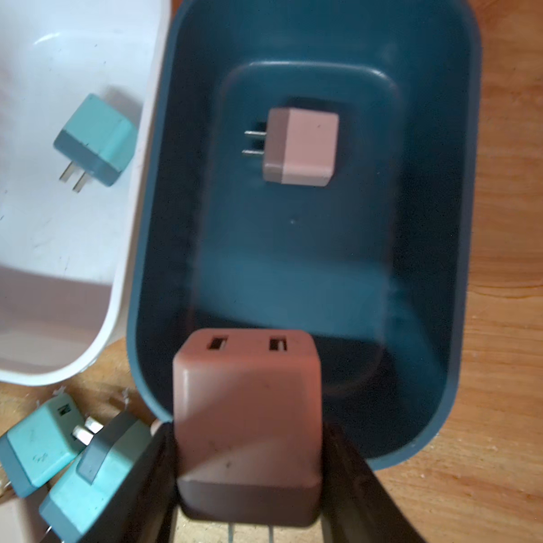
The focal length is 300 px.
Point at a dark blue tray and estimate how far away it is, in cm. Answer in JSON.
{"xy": [431, 235], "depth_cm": 17.4}
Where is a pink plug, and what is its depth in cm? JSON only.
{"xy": [247, 414], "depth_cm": 7.5}
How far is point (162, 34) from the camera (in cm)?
17.3
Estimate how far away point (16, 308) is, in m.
0.24
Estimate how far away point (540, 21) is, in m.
0.21
